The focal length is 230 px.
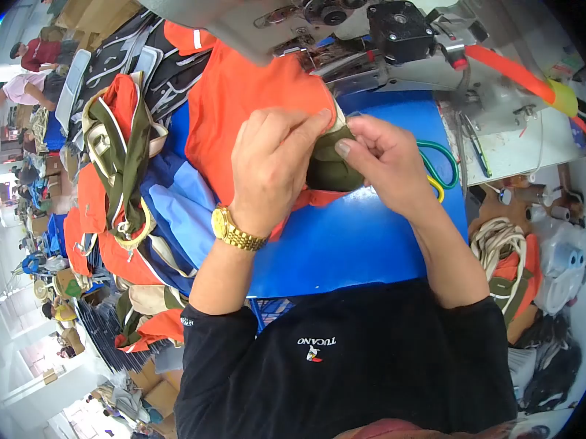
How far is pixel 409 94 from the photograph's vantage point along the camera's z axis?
29.6 cm

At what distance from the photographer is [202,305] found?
302 mm

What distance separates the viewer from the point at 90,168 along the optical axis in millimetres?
678

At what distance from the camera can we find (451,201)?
31.4 centimetres

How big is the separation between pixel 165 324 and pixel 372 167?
2.921 feet

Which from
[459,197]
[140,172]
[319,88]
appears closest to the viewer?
[319,88]

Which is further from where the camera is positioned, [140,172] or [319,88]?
[140,172]

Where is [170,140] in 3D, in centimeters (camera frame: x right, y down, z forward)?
(-32.2, -21.4, 51.1)

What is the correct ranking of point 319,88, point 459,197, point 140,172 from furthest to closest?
point 140,172, point 459,197, point 319,88

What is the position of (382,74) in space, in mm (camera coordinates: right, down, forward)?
(103, -163, 201)

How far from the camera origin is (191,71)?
17.30 inches

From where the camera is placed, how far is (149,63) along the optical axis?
1.300ft

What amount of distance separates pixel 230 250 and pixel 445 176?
0.355m

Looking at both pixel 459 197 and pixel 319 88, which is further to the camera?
pixel 459 197

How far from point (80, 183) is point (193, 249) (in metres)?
0.894

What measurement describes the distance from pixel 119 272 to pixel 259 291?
60.4cm

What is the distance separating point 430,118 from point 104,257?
1.121 meters

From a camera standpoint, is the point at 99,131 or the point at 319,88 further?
the point at 99,131

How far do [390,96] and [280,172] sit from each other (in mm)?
265

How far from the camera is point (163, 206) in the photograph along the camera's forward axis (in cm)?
40.1

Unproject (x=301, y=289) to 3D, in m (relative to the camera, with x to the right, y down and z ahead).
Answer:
(0.019, 0.149, 0.461)

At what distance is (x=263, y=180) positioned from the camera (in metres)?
0.188

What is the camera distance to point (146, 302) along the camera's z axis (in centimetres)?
61.6
